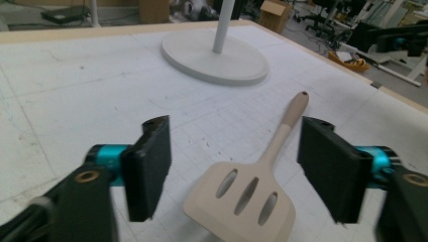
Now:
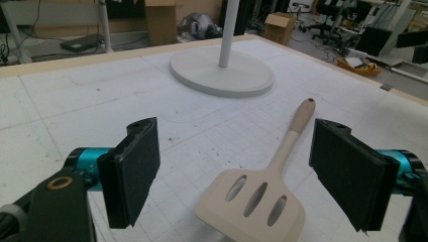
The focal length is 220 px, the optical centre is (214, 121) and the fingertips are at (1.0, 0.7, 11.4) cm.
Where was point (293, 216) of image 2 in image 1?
[283, 214]
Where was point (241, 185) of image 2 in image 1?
[232, 179]
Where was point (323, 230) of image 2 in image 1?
[310, 227]
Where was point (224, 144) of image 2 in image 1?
[215, 134]
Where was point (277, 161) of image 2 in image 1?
[269, 155]
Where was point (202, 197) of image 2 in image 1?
[191, 190]
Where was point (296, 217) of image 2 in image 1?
[286, 215]
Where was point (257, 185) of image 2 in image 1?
[249, 180]
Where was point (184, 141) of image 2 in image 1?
[173, 129]
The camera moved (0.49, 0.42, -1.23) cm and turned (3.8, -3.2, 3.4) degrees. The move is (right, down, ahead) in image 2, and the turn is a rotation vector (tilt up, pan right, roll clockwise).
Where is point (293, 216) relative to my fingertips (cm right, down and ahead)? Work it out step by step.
Same point in image 1: (283, 214)
Lens distortion: small
With the camera's turn undone = (283, 214) rotated by (-3.8, 3.2, -3.4) degrees = (305, 229)
Disparity in y = 229 - 216 = 13 px
Pixels from centre = 229 - 121 = 108 px
Depth = (focal length × move down - pixels from centre × move ahead) / disparity = (220 × 0.42 - 108 × (-1.23)) / 13 = (92.4 - (-132.84)) / 13 = 225.24 / 13 = 17.3 cm
Right of the camera ≈ 6.3 cm
Down from the camera ≈ 7.6 cm
Offset = (right, down, depth) - fingertips = (6.3, 7.6, 17.3) - (1.0, 0.7, 11.4) = (5.3, 6.9, 5.9) cm
Would closing now pinch that exact spot? no
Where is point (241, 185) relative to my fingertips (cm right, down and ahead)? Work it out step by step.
Same point in image 1: (232, 179)
Lens distortion: small
With the camera's turn undone = (232, 179) rotated by (-3.8, 3.2, -3.4) degrees = (249, 194)
Disparity in y = 194 - 185 = 9 px, too small to triangulate
Depth by eye ≈ 20.9 cm
Right of the camera = (x - centre x) × depth / focal length = (241 - 214) × 20.9 / 220 = 2.6 cm
Down from the camera = (y - centre y) × depth / focal length = (185 - 121) × 20.9 / 220 = 6.1 cm
Offset = (right, down, depth) - fingertips = (2.6, 6.1, 20.9) - (1.0, 0.7, 11.4) = (1.6, 5.4, 9.5) cm
Would closing now pinch that exact spot? no
